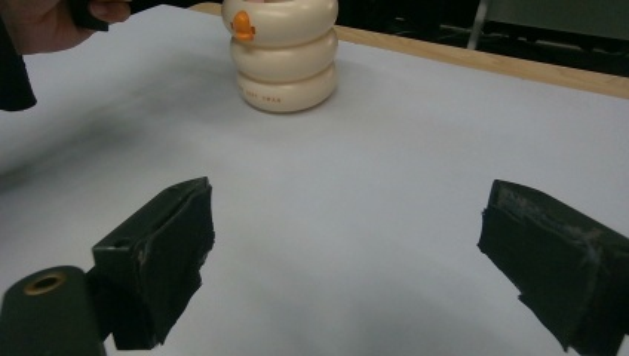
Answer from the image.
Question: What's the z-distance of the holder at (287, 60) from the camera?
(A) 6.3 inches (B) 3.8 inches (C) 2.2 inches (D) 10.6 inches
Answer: (D)

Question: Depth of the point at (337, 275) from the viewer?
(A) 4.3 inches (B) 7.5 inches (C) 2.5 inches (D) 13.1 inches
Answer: (B)

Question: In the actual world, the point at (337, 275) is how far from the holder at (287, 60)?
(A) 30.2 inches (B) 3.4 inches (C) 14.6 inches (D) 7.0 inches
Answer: (D)

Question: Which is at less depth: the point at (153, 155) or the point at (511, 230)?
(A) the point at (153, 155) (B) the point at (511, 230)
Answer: (B)

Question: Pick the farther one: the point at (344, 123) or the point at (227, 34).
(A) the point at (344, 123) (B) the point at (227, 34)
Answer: (B)

